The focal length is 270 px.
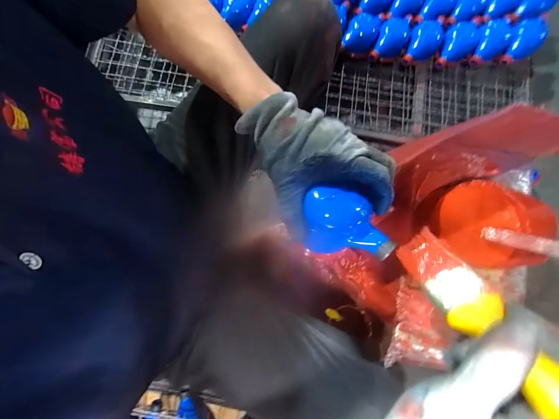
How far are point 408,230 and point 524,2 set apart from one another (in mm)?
669

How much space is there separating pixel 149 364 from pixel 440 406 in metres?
0.243

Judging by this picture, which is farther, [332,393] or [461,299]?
[332,393]

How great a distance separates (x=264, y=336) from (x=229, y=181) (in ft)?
0.814

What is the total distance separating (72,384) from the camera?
18.4 centimetres

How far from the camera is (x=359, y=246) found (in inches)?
10.68

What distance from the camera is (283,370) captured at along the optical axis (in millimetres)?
376

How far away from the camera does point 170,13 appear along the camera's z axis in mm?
271

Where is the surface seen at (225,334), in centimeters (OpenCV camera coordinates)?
(-7.9, 18.5, 39.9)

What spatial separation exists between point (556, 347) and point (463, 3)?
91.7cm

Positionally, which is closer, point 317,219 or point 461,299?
point 461,299

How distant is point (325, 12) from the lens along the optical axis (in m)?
0.357

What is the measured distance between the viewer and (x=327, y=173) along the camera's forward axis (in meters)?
0.249

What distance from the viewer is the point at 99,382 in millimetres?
203

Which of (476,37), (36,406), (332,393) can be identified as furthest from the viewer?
(476,37)

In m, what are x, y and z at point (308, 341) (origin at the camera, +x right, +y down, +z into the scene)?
(0.044, 0.199, 0.404)

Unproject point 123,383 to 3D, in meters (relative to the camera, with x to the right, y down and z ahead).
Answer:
(-0.131, 0.147, 0.226)

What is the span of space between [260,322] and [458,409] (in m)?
0.297

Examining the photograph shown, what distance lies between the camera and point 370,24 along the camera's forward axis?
2.274ft

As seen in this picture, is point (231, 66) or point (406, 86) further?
point (406, 86)

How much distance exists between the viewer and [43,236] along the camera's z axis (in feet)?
0.537

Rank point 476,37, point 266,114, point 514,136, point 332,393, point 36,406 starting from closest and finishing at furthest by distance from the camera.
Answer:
point 36,406
point 266,114
point 332,393
point 514,136
point 476,37

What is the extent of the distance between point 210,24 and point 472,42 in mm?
760
